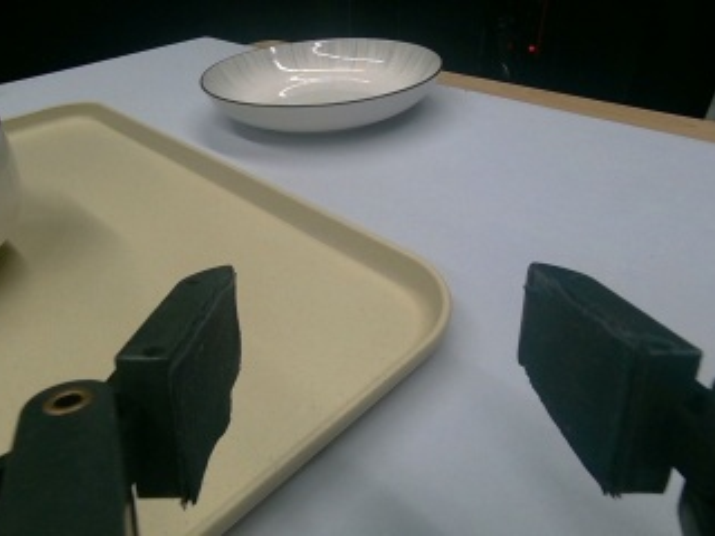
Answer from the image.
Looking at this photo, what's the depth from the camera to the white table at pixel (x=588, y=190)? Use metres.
0.263
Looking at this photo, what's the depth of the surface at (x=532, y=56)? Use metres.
1.825
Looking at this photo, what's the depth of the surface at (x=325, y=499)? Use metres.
0.132
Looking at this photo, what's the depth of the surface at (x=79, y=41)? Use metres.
0.681
